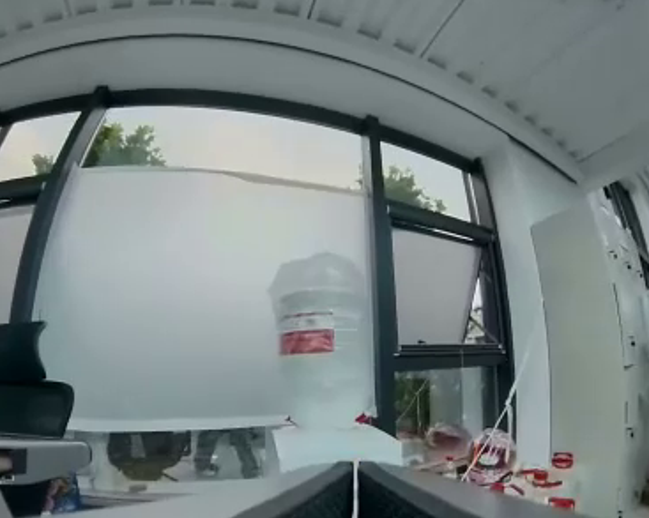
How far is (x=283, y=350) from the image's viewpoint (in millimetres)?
652

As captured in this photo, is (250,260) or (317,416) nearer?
(317,416)

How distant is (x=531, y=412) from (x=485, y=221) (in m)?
1.35

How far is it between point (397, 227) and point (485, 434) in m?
1.28

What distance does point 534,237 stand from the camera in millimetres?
1397

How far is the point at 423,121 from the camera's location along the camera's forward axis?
70.08 inches

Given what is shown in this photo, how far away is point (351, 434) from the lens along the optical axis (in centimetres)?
54.8

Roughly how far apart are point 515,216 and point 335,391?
1730mm

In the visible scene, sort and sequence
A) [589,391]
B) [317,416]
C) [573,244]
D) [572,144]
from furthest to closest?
1. [572,144]
2. [573,244]
3. [589,391]
4. [317,416]

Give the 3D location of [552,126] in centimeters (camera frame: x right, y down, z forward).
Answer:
(187.0, -126.9, 181.3)

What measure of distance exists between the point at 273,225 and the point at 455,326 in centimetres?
120.8

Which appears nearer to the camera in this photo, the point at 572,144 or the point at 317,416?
the point at 317,416

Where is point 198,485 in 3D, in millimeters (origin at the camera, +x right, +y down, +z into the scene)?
(-605, 963, 865)

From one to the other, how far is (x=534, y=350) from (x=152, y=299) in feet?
6.63

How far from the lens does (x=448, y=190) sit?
1.90 meters

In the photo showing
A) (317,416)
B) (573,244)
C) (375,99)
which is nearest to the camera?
(317,416)

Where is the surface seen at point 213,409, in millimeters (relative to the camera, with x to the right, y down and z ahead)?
(-495, 612, 978)

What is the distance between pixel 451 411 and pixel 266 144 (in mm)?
1992

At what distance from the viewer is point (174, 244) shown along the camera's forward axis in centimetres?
120.1

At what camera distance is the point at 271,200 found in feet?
4.62

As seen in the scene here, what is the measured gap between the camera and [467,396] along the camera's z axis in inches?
56.16

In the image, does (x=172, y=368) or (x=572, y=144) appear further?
(x=572, y=144)

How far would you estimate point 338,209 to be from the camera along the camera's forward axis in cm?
149.5
